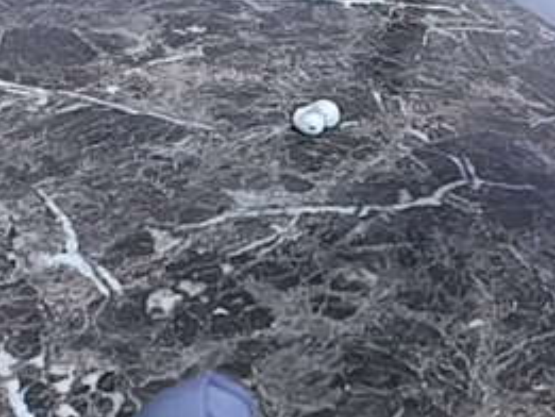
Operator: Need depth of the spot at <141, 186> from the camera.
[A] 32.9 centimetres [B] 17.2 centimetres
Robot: A
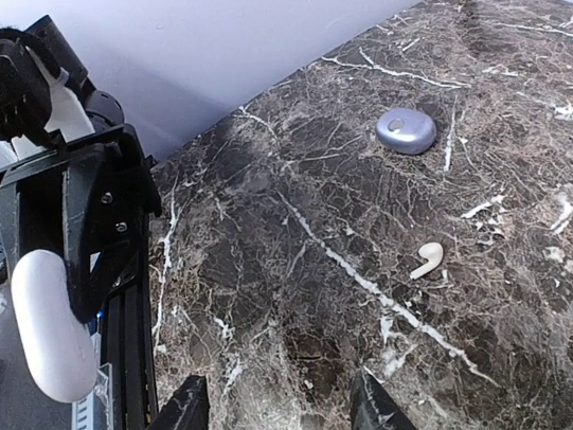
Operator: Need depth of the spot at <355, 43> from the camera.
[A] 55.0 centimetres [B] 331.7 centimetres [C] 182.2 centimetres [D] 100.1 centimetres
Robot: A
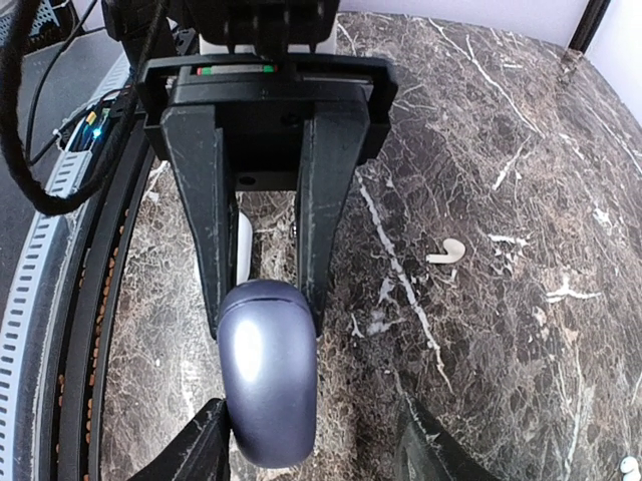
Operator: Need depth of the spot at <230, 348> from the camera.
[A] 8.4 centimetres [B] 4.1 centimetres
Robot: A
